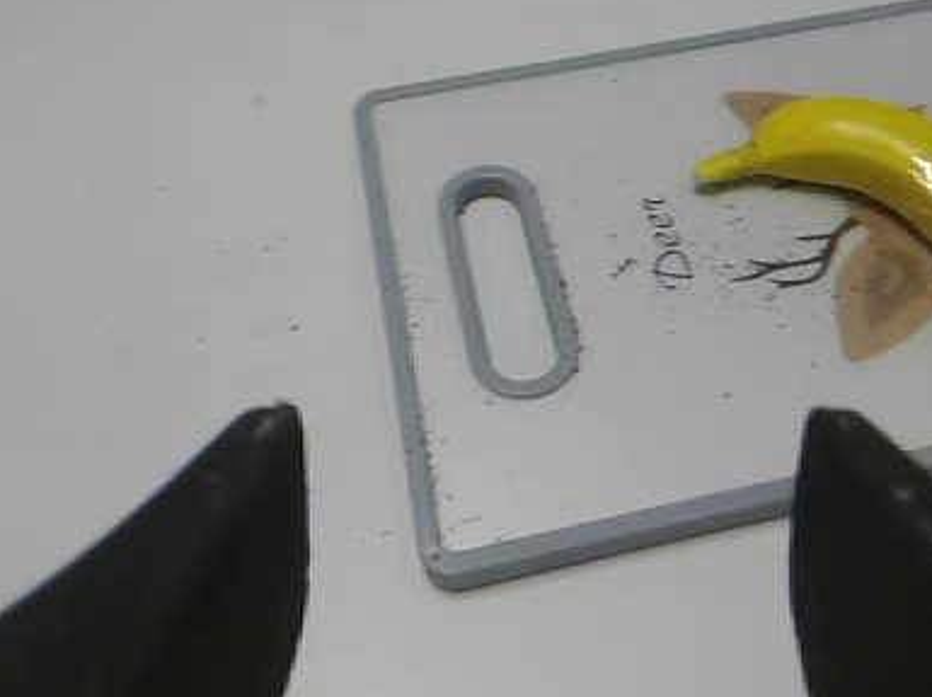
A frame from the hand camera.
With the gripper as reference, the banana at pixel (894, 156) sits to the right.
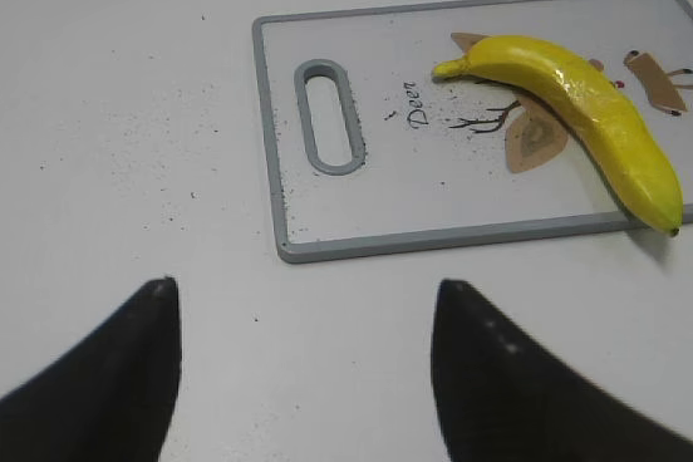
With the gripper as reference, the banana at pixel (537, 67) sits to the right.
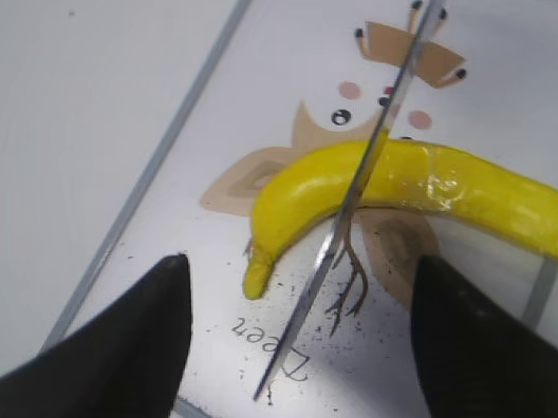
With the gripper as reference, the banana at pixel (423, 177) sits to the right.
